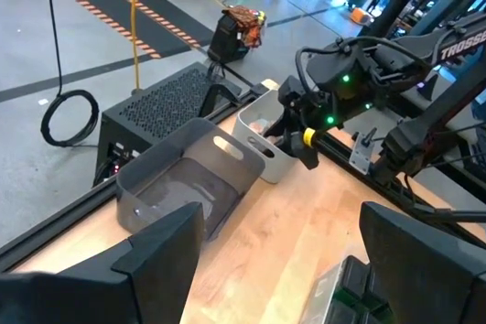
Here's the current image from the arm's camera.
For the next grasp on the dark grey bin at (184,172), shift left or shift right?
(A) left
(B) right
A
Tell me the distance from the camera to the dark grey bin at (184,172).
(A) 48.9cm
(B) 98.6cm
A
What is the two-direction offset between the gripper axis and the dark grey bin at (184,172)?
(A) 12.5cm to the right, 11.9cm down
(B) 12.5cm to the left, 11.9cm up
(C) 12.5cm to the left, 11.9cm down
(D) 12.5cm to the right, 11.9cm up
C
